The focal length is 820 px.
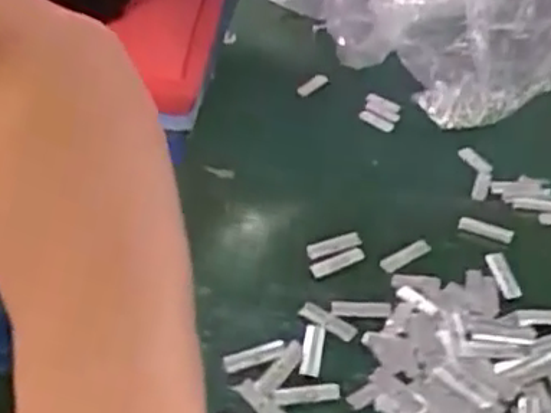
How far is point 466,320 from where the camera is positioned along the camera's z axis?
419 millimetres

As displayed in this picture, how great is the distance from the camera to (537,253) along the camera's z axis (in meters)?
0.46

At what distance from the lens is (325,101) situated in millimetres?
559

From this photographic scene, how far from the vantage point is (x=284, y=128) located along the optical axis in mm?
563

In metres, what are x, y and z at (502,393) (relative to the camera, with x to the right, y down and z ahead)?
(0.108, 0.089, 0.386)

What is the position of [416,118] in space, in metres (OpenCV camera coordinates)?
(0.094, -0.059, 0.542)

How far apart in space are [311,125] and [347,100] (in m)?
0.03

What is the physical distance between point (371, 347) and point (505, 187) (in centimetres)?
14.8

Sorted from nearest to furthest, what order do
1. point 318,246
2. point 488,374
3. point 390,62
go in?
1. point 488,374
2. point 318,246
3. point 390,62

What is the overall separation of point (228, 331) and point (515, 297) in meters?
0.15

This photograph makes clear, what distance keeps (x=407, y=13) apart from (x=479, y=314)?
0.656 feet

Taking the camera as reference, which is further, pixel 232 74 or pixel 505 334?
pixel 232 74

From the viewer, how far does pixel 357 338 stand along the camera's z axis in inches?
16.29

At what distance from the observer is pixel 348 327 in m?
0.42

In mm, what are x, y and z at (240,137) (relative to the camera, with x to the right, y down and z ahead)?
(-23, -48, 577)

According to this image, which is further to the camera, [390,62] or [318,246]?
[390,62]

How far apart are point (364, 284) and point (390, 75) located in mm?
168

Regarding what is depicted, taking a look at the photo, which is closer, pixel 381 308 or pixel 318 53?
pixel 381 308

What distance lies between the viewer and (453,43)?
513 mm

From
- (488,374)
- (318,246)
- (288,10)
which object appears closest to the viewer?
(488,374)

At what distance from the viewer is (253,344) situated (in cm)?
40.8

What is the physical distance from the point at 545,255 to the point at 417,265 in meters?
0.07

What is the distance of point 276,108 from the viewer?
1.852 feet
